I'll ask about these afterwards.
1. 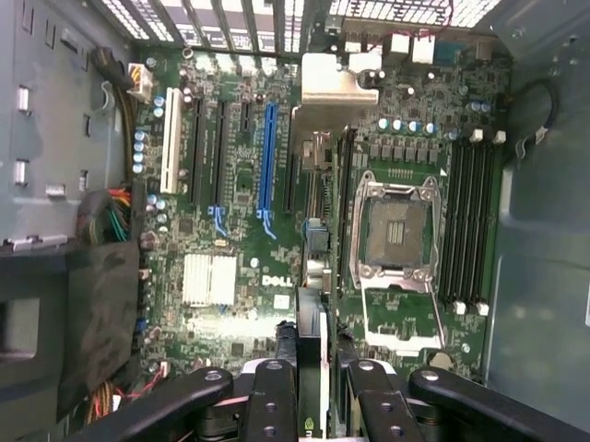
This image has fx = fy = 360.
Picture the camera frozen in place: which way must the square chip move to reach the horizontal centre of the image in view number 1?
left

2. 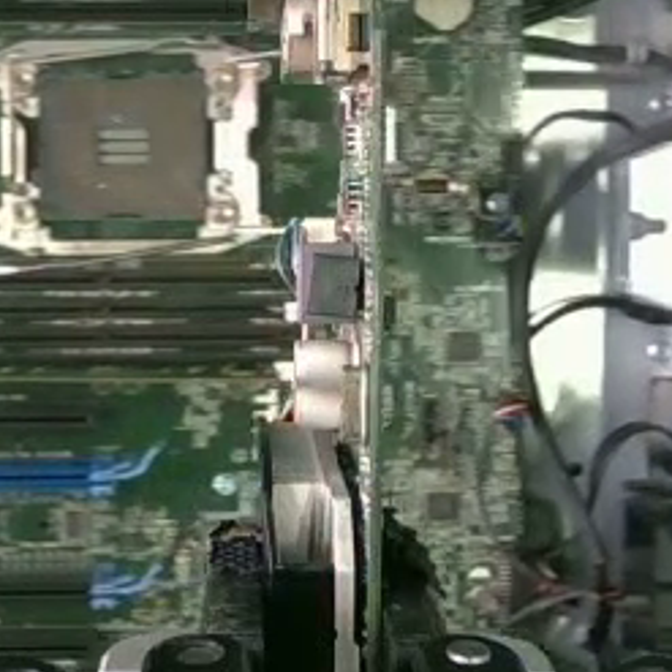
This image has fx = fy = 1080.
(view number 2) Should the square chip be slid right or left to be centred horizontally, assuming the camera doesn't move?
right

